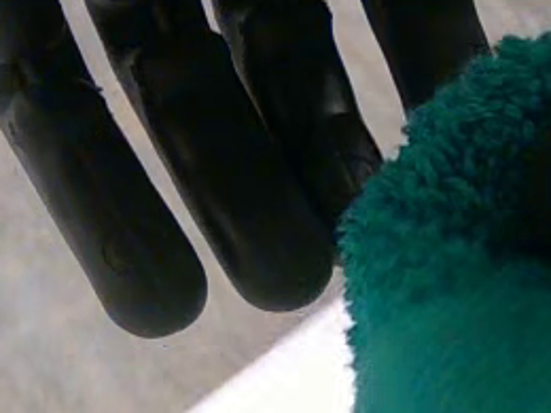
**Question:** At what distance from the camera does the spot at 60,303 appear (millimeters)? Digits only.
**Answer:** 659

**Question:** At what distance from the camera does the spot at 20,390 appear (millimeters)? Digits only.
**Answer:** 665

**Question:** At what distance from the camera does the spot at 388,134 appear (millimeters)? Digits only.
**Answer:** 662

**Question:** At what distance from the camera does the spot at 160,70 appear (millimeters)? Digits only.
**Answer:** 136

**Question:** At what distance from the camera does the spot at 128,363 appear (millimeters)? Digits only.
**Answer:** 671

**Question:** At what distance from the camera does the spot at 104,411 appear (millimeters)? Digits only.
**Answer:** 675

